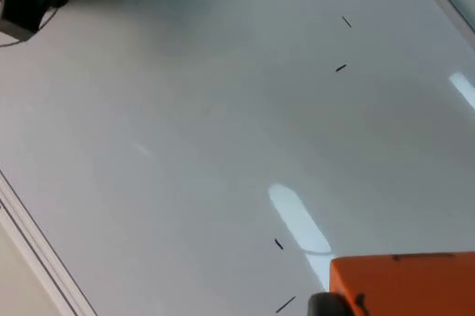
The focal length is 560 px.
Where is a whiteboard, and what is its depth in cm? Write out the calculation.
Location: (178, 128)
Edge pixels: (68, 269), (446, 17)
Apparent size = √((446 - 68)² + (269 - 17)²) = 454 px
Physical size ≈ 36.0 cm
Depth = focal length · physical size / apparent size = 560 · 36.0 / 454 = 44.4 cm
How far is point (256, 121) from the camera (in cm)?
42.7
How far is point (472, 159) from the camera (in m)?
0.45
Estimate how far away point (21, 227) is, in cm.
38.1
